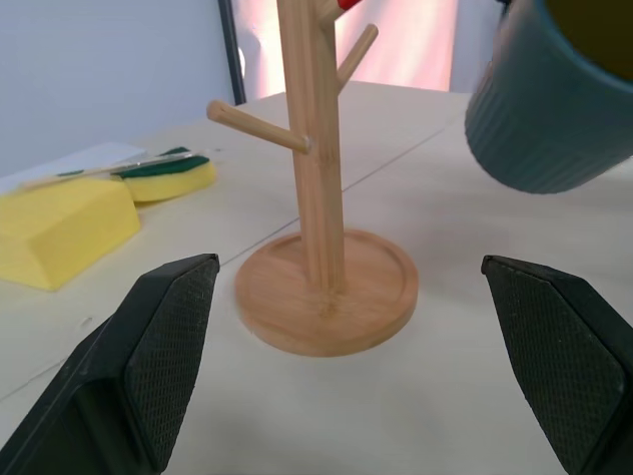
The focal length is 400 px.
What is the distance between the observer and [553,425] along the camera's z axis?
0.237 ft

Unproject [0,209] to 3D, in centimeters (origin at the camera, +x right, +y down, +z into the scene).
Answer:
(-26.4, -2.3, 32.6)

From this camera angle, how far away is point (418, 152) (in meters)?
0.489

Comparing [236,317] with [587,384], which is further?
[236,317]

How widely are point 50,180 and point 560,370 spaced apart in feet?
1.427

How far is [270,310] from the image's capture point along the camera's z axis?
252 mm

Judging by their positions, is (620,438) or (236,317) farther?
(236,317)

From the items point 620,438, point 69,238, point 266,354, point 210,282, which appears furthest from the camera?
point 69,238

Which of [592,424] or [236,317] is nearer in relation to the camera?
[592,424]

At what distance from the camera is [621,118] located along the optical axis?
0.403 feet

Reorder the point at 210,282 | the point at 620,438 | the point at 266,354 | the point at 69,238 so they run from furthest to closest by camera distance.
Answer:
the point at 69,238, the point at 266,354, the point at 210,282, the point at 620,438

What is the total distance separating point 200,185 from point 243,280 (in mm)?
201

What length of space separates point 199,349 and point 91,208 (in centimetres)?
29.9

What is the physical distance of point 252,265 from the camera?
29.1cm

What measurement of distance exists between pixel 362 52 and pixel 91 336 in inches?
7.63

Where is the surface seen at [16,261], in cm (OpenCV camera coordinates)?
(-23.5, 1.8, 30.6)

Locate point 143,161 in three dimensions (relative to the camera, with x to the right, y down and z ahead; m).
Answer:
(-0.185, -0.081, 0.423)

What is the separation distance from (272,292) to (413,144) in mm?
331

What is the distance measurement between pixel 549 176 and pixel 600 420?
5.21 inches

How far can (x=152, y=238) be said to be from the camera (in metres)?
0.362

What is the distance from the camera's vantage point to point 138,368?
0.061m

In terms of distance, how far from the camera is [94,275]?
0.324m

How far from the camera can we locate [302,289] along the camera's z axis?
0.267 metres
